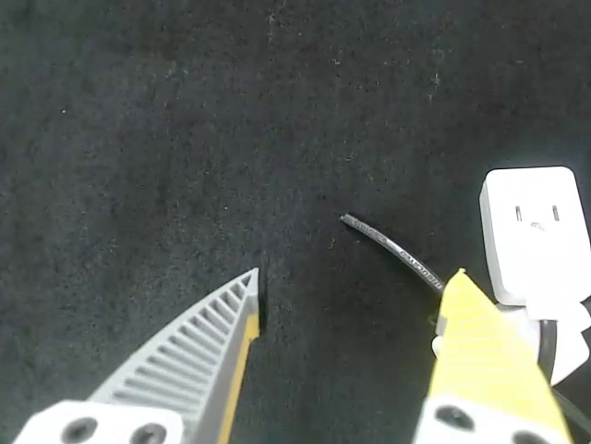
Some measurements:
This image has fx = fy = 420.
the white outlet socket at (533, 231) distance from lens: 15 centimeters
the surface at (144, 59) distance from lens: 17 centimeters
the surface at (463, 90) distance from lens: 18 centimeters
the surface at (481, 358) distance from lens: 9 centimeters
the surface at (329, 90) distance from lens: 17 centimeters
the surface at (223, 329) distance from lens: 11 centimeters
